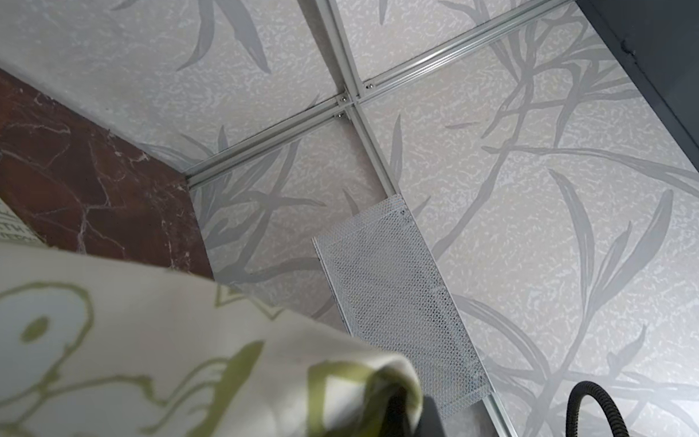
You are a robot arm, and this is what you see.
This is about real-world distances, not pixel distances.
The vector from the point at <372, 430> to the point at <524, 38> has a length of 37.0 in.
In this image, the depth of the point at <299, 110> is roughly 33.6 in.
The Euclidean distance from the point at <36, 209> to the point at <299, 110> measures 19.3 in.
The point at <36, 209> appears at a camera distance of 18.5 in.
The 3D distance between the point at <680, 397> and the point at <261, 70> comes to 36.4 in.
